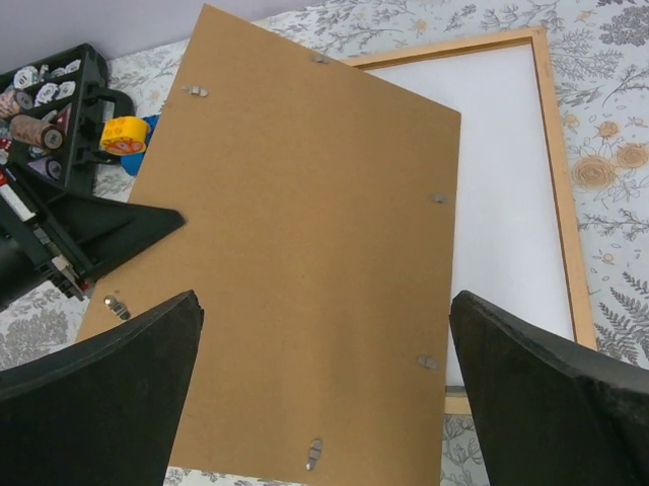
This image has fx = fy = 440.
[request] Figure out whether the point at (546, 239) or the point at (405, 384) is nearer the camera.
[reply] point at (405, 384)
[request] is the point at (486, 45) nearer to camera compared to the point at (11, 438)
Return a boolean.
[reply] false
[request] Tell me how far into the scene the point at (415, 325) sits, measured from the camera. I need it in centimetres. No need to be exact.
[reply] 39
[request] Which is the closer of the two, the point at (453, 416) or the point at (201, 247)?
[reply] point at (201, 247)
